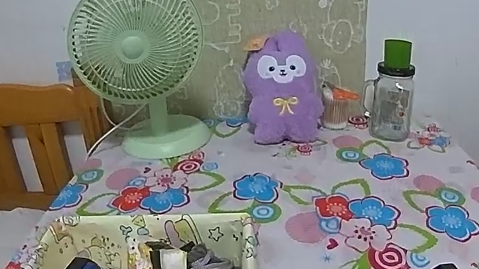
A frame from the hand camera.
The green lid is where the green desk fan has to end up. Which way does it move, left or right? right
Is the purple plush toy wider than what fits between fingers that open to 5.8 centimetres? yes
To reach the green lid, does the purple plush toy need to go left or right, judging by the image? right
